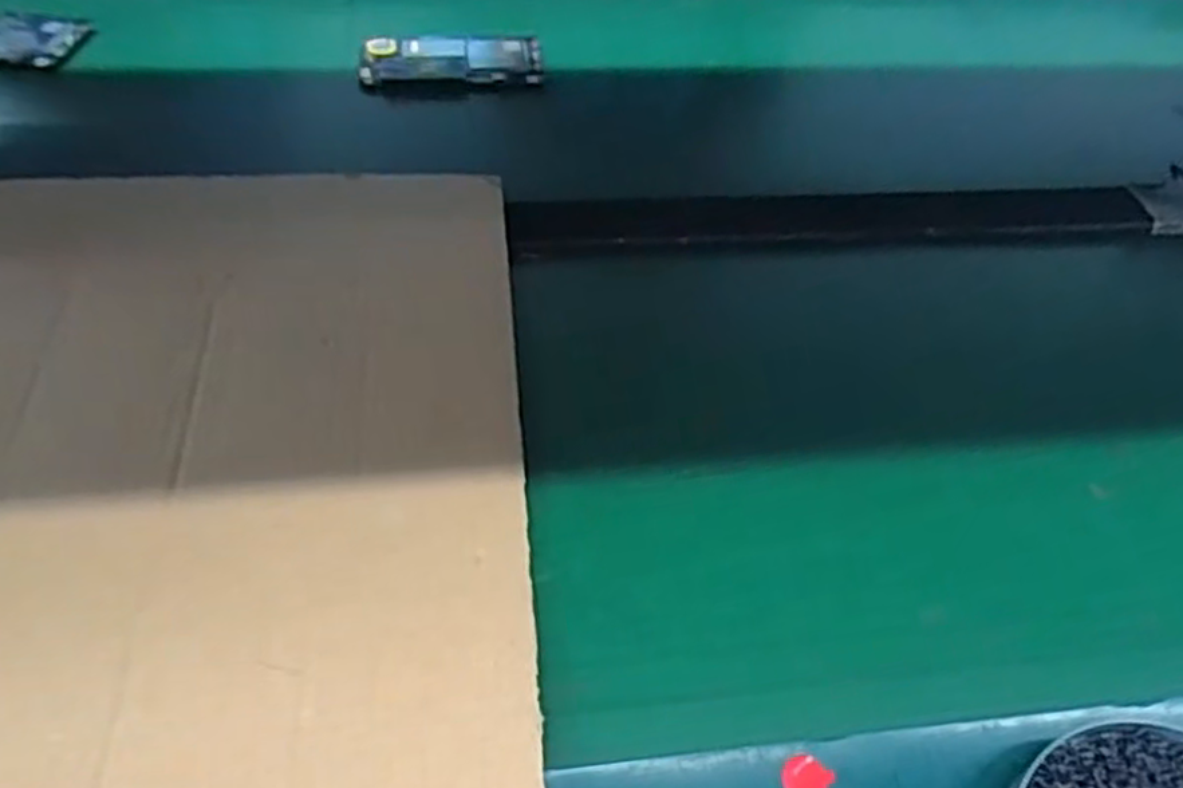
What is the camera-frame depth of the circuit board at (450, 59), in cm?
65.0
